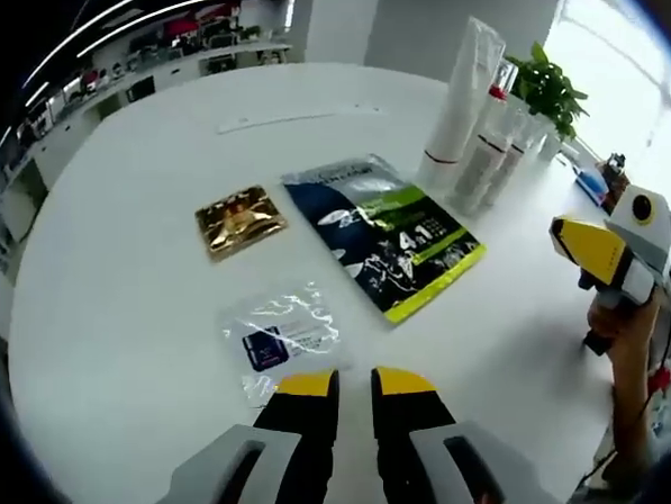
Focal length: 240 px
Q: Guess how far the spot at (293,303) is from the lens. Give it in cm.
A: 12.9
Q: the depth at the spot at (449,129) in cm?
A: 16.3
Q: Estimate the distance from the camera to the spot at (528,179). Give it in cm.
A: 30.7
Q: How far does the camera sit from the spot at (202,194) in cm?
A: 17.3
